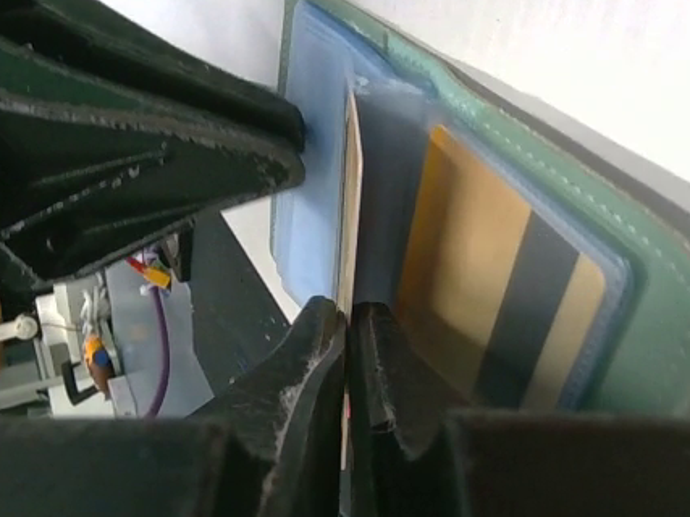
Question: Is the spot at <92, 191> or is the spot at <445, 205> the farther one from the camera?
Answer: spot at <92, 191>

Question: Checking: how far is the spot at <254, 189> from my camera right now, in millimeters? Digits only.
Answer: 177

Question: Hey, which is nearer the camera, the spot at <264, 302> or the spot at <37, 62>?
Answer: spot at <37, 62>

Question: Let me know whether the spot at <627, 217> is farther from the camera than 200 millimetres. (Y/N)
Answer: N

